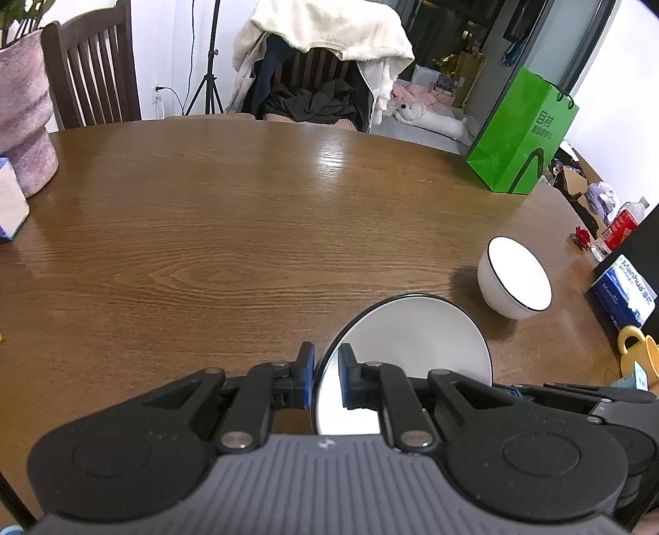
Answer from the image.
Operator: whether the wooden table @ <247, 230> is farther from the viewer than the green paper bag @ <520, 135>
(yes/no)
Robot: No
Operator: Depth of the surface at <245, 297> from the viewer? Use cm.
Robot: 30.6cm
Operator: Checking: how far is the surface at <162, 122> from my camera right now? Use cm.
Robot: 46.3cm
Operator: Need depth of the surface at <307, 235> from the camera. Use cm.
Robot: 37.7cm
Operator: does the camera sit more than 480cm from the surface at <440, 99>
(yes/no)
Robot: No
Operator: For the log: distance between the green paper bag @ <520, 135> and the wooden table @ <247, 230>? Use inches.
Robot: 21.7in
